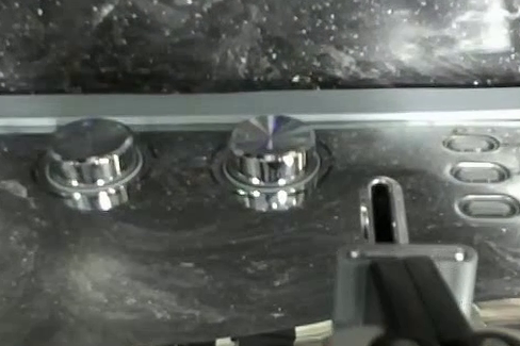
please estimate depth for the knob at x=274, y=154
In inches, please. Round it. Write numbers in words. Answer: nine inches
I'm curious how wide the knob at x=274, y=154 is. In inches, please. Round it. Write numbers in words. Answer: one inch
